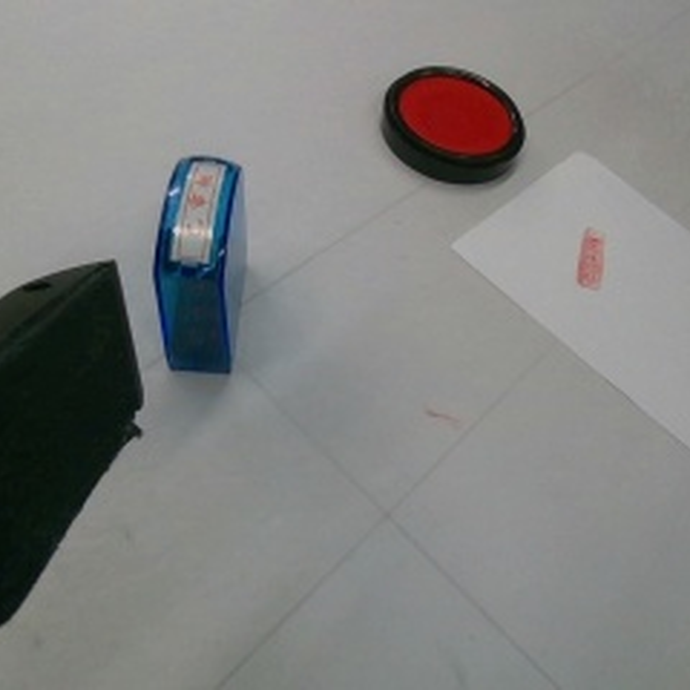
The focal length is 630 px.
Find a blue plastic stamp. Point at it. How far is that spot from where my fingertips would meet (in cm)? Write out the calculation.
Where the fingertips would meet: at (430, 318), depth ~ 10.8 cm
Blue plastic stamp: at (202, 234), depth ~ 17.4 cm
Forward = object depth - fingertip depth = 17.4 - 10.8 = 6.6 cm
Right of the fingertips ~ -6.1 cm
Down from the fingertips ~ -2.6 cm
Distance = sqrt(forward**2 + right**2 + down**2) = sqrt(6.6**2 + (-6.1)**2 + (-2.6)**2) = 9.4 cm
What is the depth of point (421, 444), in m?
0.217
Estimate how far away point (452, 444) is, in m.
0.220
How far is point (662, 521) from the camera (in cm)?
22.2
